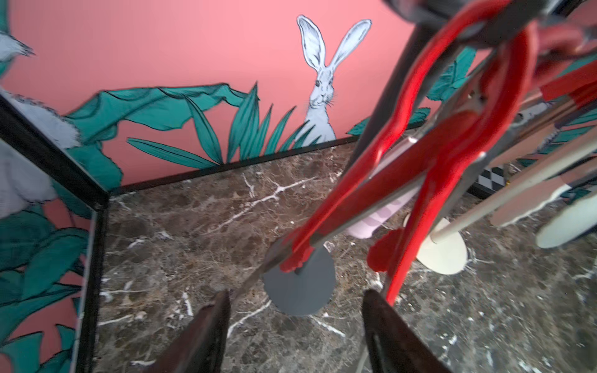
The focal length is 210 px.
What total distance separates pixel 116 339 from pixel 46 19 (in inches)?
16.64

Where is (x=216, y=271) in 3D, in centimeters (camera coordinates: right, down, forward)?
(-14.4, 15.7, 38.9)

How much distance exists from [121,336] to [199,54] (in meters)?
0.44

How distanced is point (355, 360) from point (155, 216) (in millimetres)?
448

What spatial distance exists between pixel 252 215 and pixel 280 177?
0.12 metres

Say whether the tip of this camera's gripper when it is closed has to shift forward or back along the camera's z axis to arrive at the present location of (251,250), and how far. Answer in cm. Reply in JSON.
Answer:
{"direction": "forward", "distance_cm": 32.1}

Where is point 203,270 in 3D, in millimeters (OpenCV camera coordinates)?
(-166, 155, 387)

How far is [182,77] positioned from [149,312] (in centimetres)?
37.5

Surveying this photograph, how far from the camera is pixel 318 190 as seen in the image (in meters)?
0.52

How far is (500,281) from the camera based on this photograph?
437 mm

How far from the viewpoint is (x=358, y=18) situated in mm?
409

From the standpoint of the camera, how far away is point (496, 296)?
0.42 metres

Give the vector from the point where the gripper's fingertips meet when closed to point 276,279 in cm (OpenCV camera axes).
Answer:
(-3.1, 12.1, 29.1)

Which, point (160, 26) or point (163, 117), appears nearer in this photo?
point (160, 26)

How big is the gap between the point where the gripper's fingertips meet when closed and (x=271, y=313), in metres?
0.32

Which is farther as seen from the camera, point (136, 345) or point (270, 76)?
point (270, 76)

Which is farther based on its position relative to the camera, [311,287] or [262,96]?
[262,96]

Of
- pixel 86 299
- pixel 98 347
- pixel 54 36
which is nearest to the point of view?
pixel 54 36

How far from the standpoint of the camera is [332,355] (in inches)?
13.32

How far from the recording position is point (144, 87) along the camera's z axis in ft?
1.16

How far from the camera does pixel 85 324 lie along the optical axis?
0.37m

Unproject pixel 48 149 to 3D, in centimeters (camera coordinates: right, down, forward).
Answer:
(-40.8, -4.8, 34.6)

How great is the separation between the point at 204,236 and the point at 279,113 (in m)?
0.30

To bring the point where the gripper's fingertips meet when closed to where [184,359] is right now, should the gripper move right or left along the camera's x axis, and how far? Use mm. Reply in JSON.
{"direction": "left", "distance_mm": 31}

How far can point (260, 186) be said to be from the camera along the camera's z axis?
1.646 ft

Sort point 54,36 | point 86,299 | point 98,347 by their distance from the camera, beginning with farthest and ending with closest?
point 86,299, point 98,347, point 54,36

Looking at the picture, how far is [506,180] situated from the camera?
0.60m
